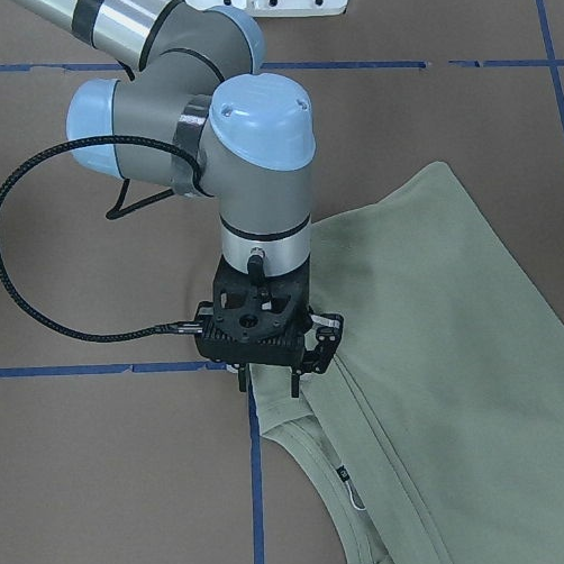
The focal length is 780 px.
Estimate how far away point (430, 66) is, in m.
1.012
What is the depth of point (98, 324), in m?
0.844
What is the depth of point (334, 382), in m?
0.820
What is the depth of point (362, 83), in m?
0.999
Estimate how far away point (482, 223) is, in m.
0.906
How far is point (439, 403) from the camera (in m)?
0.808
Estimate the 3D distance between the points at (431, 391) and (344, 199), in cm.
25.2
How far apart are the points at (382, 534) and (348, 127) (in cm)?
48.2
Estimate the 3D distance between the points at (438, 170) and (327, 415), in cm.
32.5
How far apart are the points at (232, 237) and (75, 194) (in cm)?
36.5
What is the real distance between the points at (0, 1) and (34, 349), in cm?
48.8
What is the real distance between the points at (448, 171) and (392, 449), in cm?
34.1
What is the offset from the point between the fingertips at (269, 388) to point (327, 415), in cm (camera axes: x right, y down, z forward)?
6.0, 3.1, 1.6
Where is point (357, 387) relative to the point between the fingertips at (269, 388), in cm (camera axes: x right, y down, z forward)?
9.2, 0.4, 2.9
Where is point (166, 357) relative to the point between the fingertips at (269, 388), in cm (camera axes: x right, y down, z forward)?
-11.2, -2.5, 4.7
